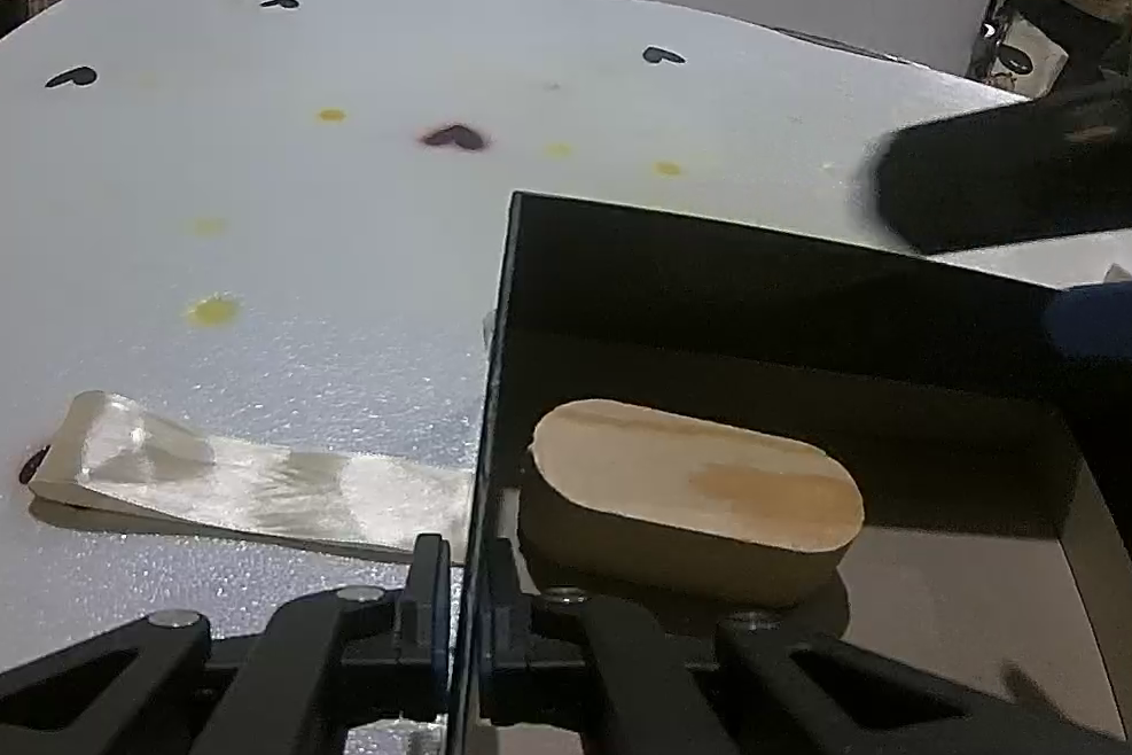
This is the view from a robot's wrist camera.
grip width for the oval wooden lid (centimeters): 4.7
the black open box at [836, 259]–the oval wooden lid at [693, 500] distance (centimeters): 8.1
distance camera to the black open box (centimeters): 22.2
